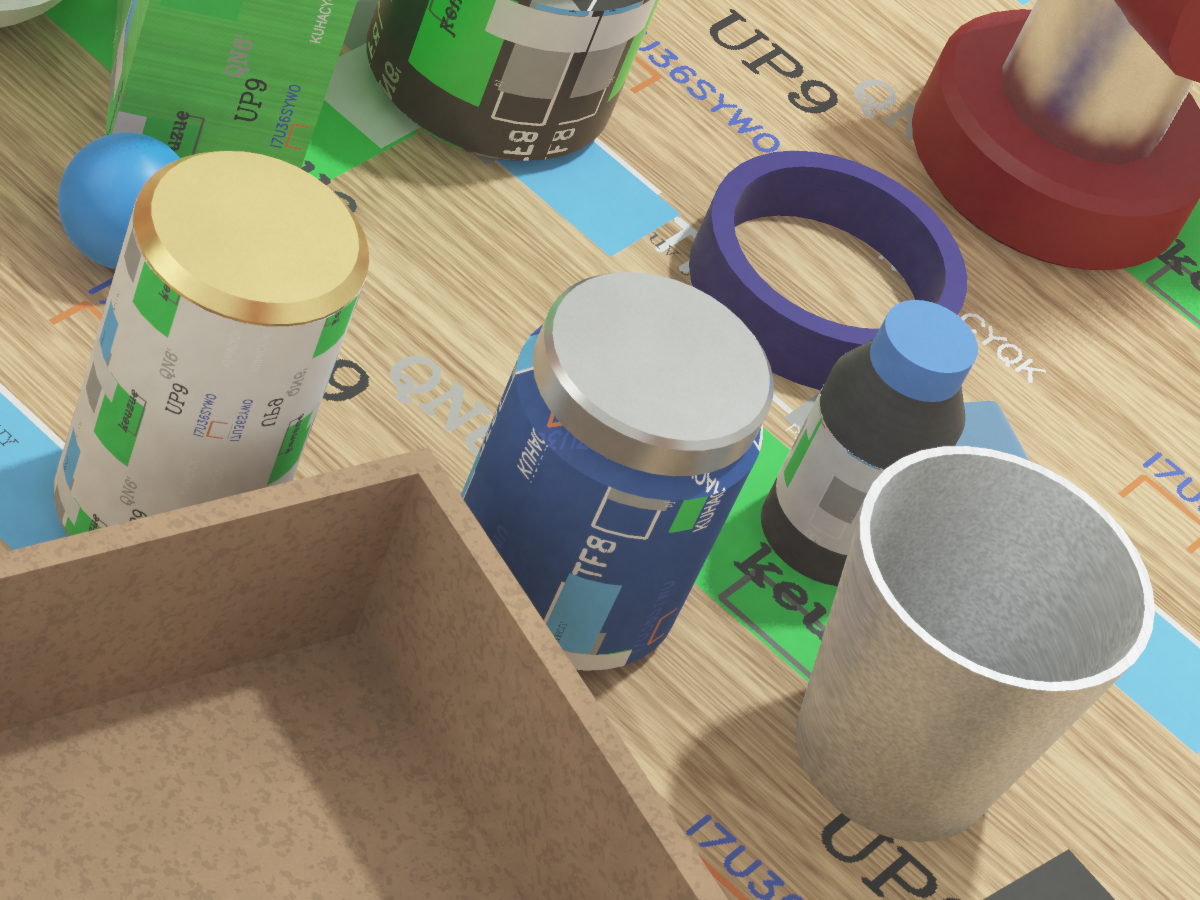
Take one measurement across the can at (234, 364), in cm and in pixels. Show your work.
Real span ≈ 6.5 cm
Edges: (99, 325), (324, 391)
Span in pixels = √((324 - 99)² + (391 - 325)²) = 234 px
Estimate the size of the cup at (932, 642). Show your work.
Real span ≈ 11.7 cm
Edges: (805, 770), (1083, 492)
Span in pixels = √((1083 - 805)² + (770 - 492)²) = 393 px
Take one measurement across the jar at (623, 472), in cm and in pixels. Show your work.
Real span ≈ 7.3 cm
Edges: (496, 409), (723, 522)
Span in pixels = √((723 - 496)² + (522 - 409)²) = 254 px
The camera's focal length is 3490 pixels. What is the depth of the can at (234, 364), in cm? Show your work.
Depth = focal length · real span / span in pixels = 3490 · 6.5 / 234 = 96.9 cm
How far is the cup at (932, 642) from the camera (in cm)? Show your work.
Depth = focal length · real span / span in pixels = 3490 · 11.7 / 393 = 103.9 cm
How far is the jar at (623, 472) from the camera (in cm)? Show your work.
Depth = focal length · real span / span in pixels = 3490 · 7.3 / 254 = 100.3 cm
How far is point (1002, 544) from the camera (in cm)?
104.6
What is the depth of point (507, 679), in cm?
96.0
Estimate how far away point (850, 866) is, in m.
1.03
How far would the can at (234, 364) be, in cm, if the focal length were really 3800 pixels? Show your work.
Depth = focal length · real span / span in pixels = 3800 · 6.5 / 234 = 105.6 cm
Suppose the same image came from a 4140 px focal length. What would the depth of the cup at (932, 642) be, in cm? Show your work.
Depth = focal length · real span / span in pixels = 4140 · 11.7 / 393 = 123.3 cm
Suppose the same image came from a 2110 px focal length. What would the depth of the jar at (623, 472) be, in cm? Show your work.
Depth = focal length · real span / span in pixels = 2110 · 7.3 / 254 = 60.6 cm
